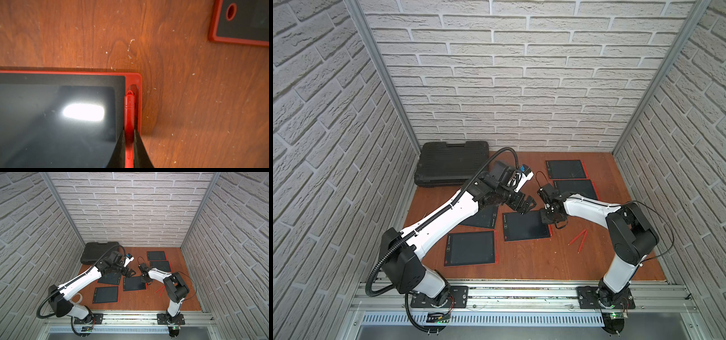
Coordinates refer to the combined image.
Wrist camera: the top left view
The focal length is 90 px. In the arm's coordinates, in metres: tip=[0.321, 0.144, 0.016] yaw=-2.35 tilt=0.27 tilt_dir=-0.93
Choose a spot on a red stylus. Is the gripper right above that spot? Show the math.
Red stylus: at (129, 113)
Going straight down, the gripper lands at: (131, 133)
Gap right in the picture ≈ -0.002 m
Gap up in the picture ≈ 0.028 m
Picture right, in the arm's axes = (cos(yaw), sin(yaw)) = (cos(-2.35), sin(-2.35)) = (-0.703, -0.711)
Picture up, in the arm's axes = (-sin(yaw), cos(yaw)) = (0.711, -0.703)
Move = gap right × picture right + gap up × picture up = -0.002 × (-0.703, -0.711) + 0.028 × (0.711, -0.703) = (0.021, -0.018) m
Target = tip + move = (0.321, 0.144) + (0.021, -0.018) = (0.342, 0.126) m
Length of the move = √(0.021² + (-0.018)²) = 0.028 m
Lined up (within 0.02 m)? 0.028 ≥ 0.02, so no
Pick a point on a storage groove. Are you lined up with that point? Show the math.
Storage groove: at (134, 88)
Going straight down, the gripper lands at: (131, 133)
Gap right in the picture ≈ 0.003 m
Gap up in the picture ≈ 0.047 m
Picture right, in the arm's axes = (cos(yaw), sin(yaw)) = (cos(-2.35), sin(-2.35)) = (-0.703, -0.711)
Picture up, in the arm's axes = (-sin(yaw), cos(yaw)) = (0.711, -0.703)
Move = gap right × picture right + gap up × picture up = 0.003 × (-0.703, -0.711) + 0.047 × (0.711, -0.703) = (0.031, -0.035) m
Target = tip + move = (0.321, 0.144) + (0.031, -0.035) = (0.352, 0.109) m
Length of the move = √(0.031² + (-0.035)²) = 0.047 m
Lined up (within 0.02 m)? 0.047 ≥ 0.02, so no
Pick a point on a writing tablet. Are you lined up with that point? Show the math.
Writing tablet: at (43, 123)
Going straight down, the gripper lands at: (131, 133)
Gap right in the picture ≈ -0.088 m
Gap up in the picture ≈ 0.012 m
Picture right, in the arm's axes = (cos(yaw), sin(yaw)) = (cos(-2.35), sin(-2.35)) = (-0.703, -0.711)
Picture up, in the arm's axes = (-sin(yaw), cos(yaw)) = (0.711, -0.703)
Move = gap right × picture right + gap up × picture up = -0.088 × (-0.703, -0.711) + 0.012 × (0.711, -0.703) = (0.070, 0.054) m
Target = tip + move = (0.321, 0.144) + (0.070, 0.054) = (0.391, 0.198) m
Length of the move = √(0.070² + 0.054²) = 0.088 m
Lined up (within 0.02 m)? 0.088 ≥ 0.02, so no
